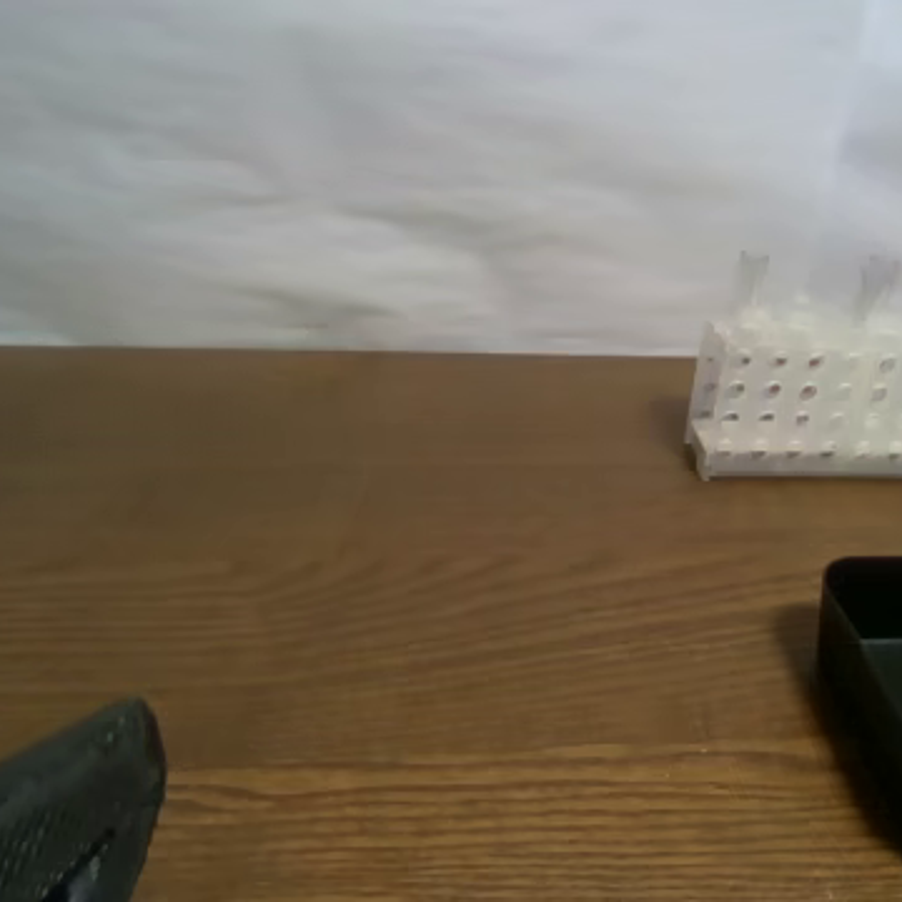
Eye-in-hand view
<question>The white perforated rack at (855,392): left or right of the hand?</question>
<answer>right</answer>
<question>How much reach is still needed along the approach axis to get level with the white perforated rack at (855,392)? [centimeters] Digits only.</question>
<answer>37.5</answer>
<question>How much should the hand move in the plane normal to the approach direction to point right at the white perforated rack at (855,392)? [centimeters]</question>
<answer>16.6 right, 10.4 down</answer>
